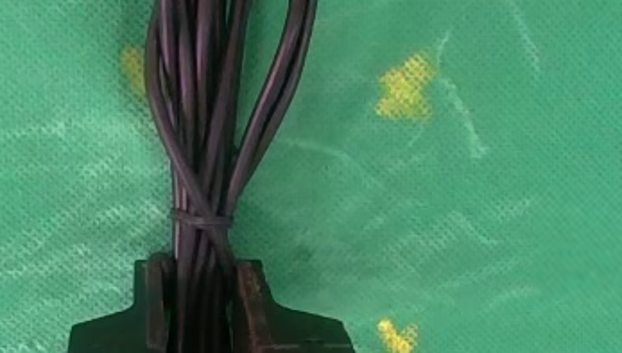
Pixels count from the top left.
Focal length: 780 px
- hey which is further back, the spot at pixel [386, 65] or the spot at pixel [165, 253]
Reply in plain English.
- Of the pair the spot at pixel [386, 65] and the spot at pixel [165, 253], the one farther out is the spot at pixel [386, 65].
- Am I right that the spot at pixel [248, 325] is closer to the camera than the spot at pixel [359, 25], or not? Write 1 for yes and 0 for no.
- 1
- Are the camera and the spot at pixel [18, 60] more than 0.1 m apart? Write 1 for yes and 0 for no.
- 1
- Depth of the spot at pixel [33, 352] from the viewer? Reply in plain English.
- In this image, the depth of the spot at pixel [33, 352] is roughly 0.159 m.
- Tell me the distance between the camera and the spot at pixel [99, 258]. Reply in plain English.
- The distance between the lens and the spot at pixel [99, 258] is 0.163 m.
